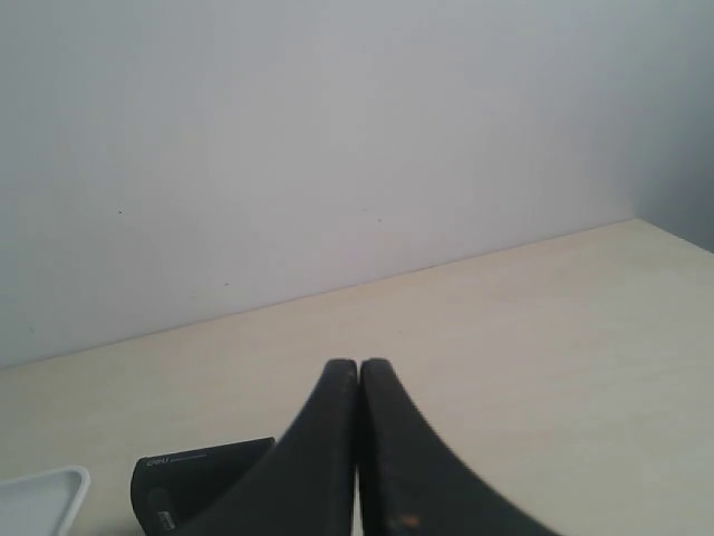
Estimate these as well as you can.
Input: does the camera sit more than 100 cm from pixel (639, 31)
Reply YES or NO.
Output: NO.
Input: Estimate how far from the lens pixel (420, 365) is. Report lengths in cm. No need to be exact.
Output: 53 cm.
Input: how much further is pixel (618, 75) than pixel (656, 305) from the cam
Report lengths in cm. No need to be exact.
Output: 11 cm.
